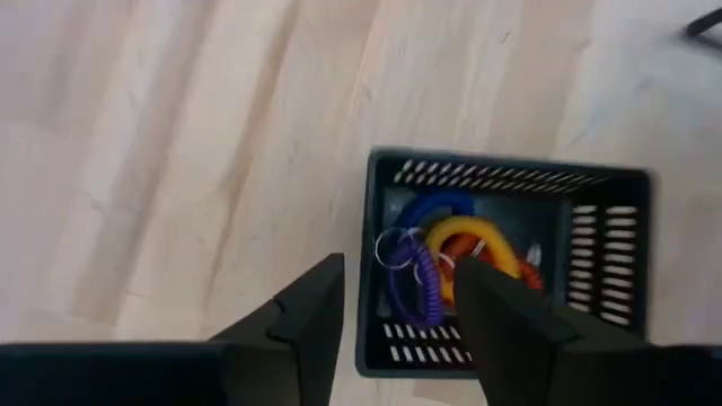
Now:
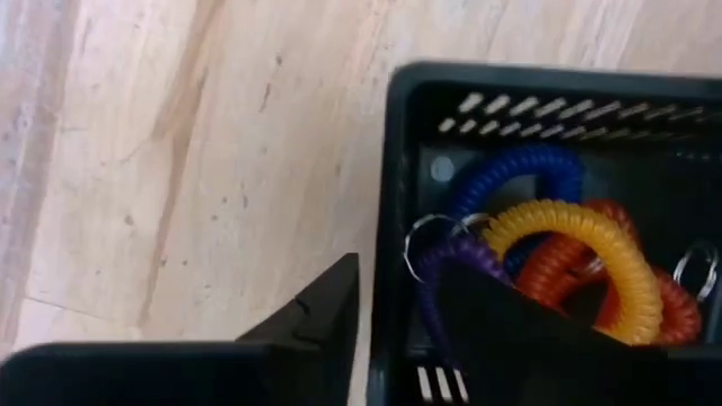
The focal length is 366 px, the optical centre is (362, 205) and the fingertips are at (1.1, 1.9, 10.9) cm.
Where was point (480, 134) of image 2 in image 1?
[416, 183]
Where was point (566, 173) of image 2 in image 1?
[464, 204]
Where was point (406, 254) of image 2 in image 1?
[376, 251]
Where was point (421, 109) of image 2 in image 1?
[384, 169]
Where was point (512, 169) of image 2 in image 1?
[436, 202]
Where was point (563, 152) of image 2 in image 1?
[462, 193]
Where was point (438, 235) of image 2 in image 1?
[394, 239]
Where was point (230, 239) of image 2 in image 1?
[264, 251]
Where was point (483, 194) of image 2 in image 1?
[419, 216]
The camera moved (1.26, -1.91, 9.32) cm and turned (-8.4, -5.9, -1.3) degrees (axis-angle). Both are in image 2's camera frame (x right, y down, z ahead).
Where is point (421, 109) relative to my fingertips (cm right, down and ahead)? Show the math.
Same point in image 1: (384, 169)
Lens distortion: small
Without the rotation = (384, 169) rotated by (8.4, 5.9, 1.3) degrees = (425, 114)
Disparity in y = 114 - 109 = 5 px, too small to triangulate
Depth ≈ 9.5 cm
Right of the camera = (x - centre x) × depth / focal length = (421 - 362) × 9.5 / 366 = 1.5 cm
Down from the camera = (y - centre y) × depth / focal length = (109 - 205) × 9.5 / 366 = -2.5 cm
Offset = (right, down, depth) - fingertips = (1.5, -2.5, 9.5) - (1.1, 1.9, 10.9) = (0.4, -4.4, -1.4) cm
Between the fingers? no
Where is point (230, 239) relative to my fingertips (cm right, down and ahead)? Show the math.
Same point in image 1: (264, 251)
Lens distortion: small
Without the rotation = (264, 251) rotated by (8.4, 5.9, 1.3) degrees = (304, 195)
Disparity in x = 304 - 230 = 74 px
Pixels from centre = 304 - 362 = -58 px
Depth = (focal length × move right - pixels from centre × move ahead) / disparity = (366 × 1.26 - (-58) × 9.32) / 74 = (461.16 - (-540.56)) / 74 = 1001.72 / 74 = 13.5 cm
Right of the camera = (x - centre x) × depth / focal length = (230 - 362) × 13.5 / 366 = -4.9 cm
Down from the camera = (y - centre y) × depth / focal length = (239 - 205) × 13.5 / 366 = 1.3 cm
Offset = (right, down, depth) - fingertips = (-4.9, 1.3, 13.5) - (1.1, 1.9, 10.9) = (-6.0, -0.6, 2.6) cm
Between the fingers? no
